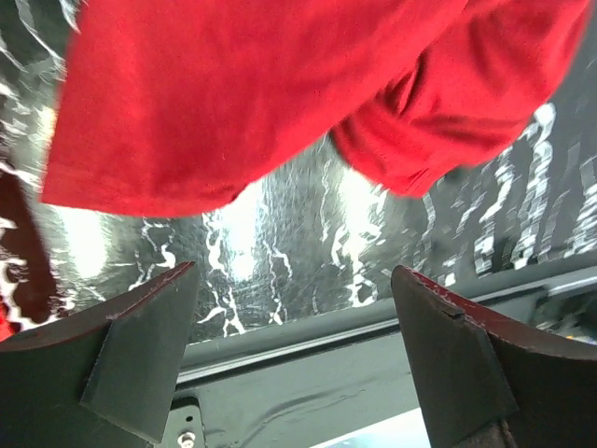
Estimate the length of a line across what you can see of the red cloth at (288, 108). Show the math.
True size ≈ 33.0 cm
Endpoints: (60, 108), (534, 108)
Apparent size = 534 − 60 = 474 px
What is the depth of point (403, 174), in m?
0.299
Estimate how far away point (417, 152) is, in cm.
27.8
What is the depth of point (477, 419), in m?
0.081
